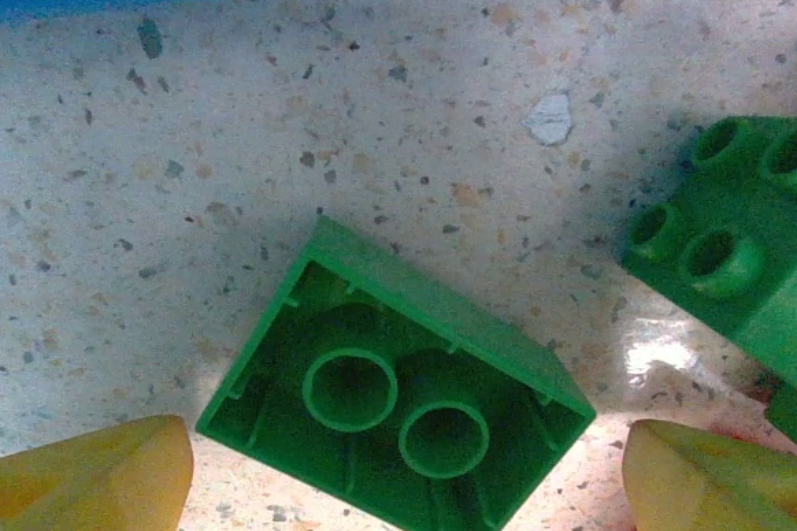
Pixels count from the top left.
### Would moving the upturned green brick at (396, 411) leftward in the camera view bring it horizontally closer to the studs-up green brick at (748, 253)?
No.

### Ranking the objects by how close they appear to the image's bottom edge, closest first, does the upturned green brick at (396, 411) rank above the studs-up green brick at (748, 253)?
Yes.

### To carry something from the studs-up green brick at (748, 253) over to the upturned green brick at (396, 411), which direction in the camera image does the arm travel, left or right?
Left.

